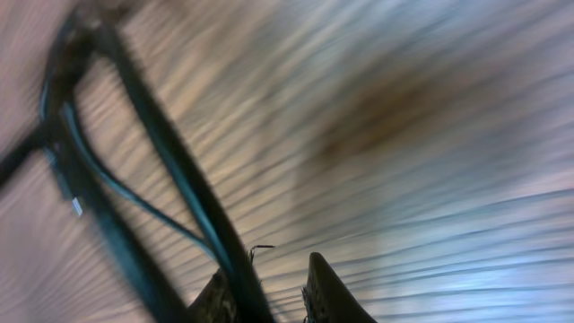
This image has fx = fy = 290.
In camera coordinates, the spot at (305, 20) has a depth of 114 millimetres.
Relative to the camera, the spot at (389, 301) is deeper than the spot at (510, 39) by 44 millimetres.
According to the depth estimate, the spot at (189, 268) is 185 millimetres from the camera.
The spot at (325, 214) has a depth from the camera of 136 millimetres.
